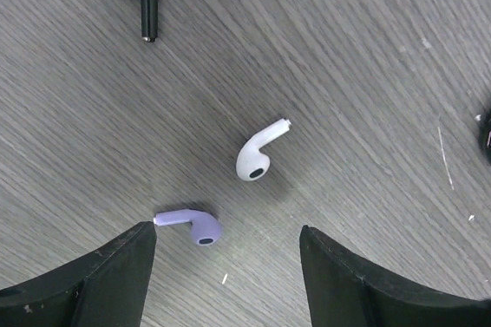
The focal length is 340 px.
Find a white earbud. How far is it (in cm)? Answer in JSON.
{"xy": [252, 164], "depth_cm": 14.5}
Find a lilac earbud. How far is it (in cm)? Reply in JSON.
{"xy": [206, 230], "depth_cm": 15.8}
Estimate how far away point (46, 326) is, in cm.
6.2
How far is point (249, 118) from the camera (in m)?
0.152
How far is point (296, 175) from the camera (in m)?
0.165
